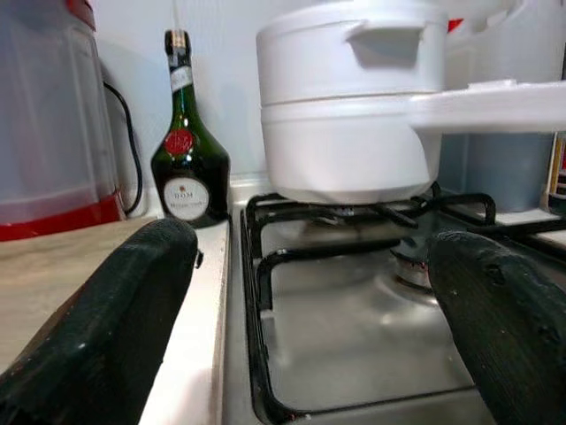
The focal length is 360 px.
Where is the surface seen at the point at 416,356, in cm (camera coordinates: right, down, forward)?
(6.4, 7.0, 17.0)

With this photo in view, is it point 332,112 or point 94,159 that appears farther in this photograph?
point 94,159

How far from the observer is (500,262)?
2.85 inches

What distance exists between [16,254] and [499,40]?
21.31 inches

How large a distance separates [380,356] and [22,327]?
0.228m

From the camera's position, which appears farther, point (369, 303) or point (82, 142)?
point (82, 142)

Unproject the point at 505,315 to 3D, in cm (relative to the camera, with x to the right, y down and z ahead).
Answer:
(4.3, 2.1, 6.9)

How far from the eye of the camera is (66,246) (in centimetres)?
35.0

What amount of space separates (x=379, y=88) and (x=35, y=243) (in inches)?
13.59

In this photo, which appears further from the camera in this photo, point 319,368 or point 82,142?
point 82,142

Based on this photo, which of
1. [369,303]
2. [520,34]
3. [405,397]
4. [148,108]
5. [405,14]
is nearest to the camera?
[405,397]

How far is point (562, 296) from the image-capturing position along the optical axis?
0.063 metres

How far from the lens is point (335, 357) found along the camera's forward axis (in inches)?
6.89

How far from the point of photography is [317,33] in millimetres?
298

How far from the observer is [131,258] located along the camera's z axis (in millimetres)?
69

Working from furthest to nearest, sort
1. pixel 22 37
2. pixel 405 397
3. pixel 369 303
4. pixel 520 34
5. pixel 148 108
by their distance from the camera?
pixel 148 108 → pixel 520 34 → pixel 22 37 → pixel 369 303 → pixel 405 397

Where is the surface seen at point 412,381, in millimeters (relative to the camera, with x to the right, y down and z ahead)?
(55, 73, 151)

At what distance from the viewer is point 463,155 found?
449mm

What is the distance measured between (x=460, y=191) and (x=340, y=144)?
0.236 m

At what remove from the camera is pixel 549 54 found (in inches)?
15.58

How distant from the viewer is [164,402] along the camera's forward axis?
0.557 ft

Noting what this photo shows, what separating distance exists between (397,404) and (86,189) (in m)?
0.366

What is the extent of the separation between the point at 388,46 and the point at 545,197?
0.950 ft
